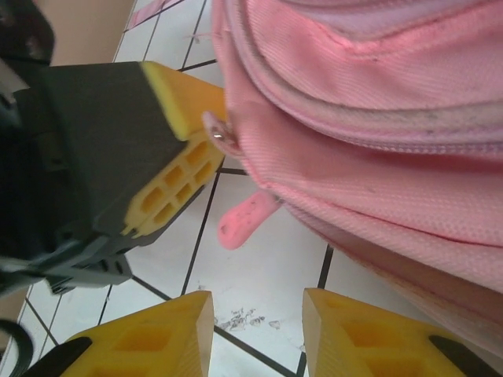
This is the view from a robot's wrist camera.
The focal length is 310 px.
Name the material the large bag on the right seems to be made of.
Woven fabric

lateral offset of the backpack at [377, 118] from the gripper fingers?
right 0.027 m

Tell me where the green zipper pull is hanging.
The zipper pull isn't green but pink, and it hangs from the zipper at the left end of the bag.

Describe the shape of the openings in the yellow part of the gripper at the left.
They are roughly rectangular with rounded corners.

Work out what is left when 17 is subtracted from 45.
Subtracting 17 from 45 leaves 28.

